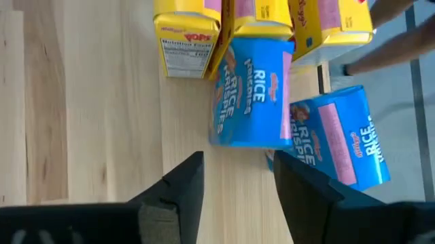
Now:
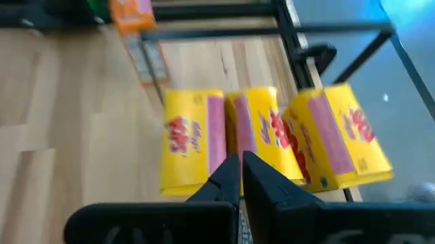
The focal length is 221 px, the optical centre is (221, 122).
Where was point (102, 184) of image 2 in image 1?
[84, 56]
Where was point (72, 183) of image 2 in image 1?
[50, 50]
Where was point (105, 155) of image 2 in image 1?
[84, 25]
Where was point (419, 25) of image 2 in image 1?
out of view
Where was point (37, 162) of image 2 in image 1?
[3, 22]
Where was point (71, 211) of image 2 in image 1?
[53, 78]
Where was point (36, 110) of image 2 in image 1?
out of view
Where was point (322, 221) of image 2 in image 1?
on the gripper
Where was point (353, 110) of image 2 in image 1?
out of view
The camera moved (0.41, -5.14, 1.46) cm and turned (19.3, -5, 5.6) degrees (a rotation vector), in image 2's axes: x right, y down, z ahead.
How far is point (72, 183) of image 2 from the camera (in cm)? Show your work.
In image 1: (50, 50)
Lens distortion: small
Corrected for the turn = (50, 50) rotated by (-19.3, 5, -5.6) degrees = (82, 143)
Parallax in y = 143 - 183 = -40 px
Pixels from centre = 143 - 122 = 21 px
Depth = (focal length · move down - pixels from centre · move ahead) / parallax = (221 · (-5.14) - 21 · 1.46) / (-40) = (-1135.94 - 30.66) / (-40) = -1166.6 / (-40) = 29.2 cm
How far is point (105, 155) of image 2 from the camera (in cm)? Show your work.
In image 1: (84, 25)
Lens distortion: small
Corrected for the turn = (84, 25) rotated by (-19.3, 5, -5.6) degrees = (114, 118)
Parallax in y = 118 - 155 = -37 px
Pixels from centre = 118 - 122 = -4 px
Depth = (focal length · move down - pixels from centre · move ahead) / parallax = (221 · (-5.14) - (-4) · 1.46) / (-37) = (-1135.94 - (-5.84)) / (-37) = -1130.1 / (-37) = 30.5 cm
